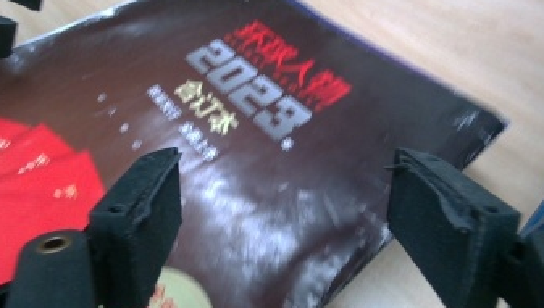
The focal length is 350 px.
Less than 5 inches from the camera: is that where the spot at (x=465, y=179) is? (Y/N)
Y
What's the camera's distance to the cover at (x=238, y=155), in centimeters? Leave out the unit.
14.8
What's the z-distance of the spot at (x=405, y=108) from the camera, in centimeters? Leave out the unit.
16.2
